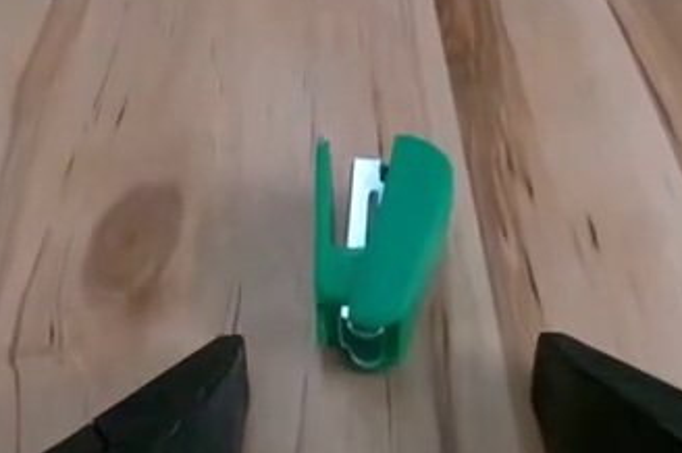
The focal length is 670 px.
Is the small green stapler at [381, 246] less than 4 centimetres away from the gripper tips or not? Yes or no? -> yes
